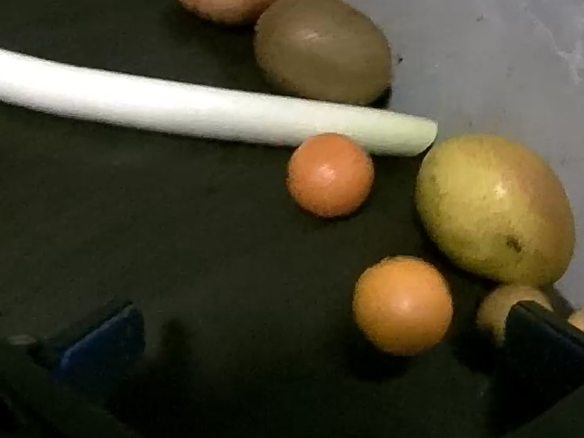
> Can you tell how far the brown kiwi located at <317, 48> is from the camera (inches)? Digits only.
9.8
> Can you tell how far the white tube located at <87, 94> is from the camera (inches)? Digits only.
8.9
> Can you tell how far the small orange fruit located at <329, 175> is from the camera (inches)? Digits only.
8.7
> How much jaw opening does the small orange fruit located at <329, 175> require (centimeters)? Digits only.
3.3
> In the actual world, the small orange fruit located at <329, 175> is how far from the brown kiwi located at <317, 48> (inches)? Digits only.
2.4
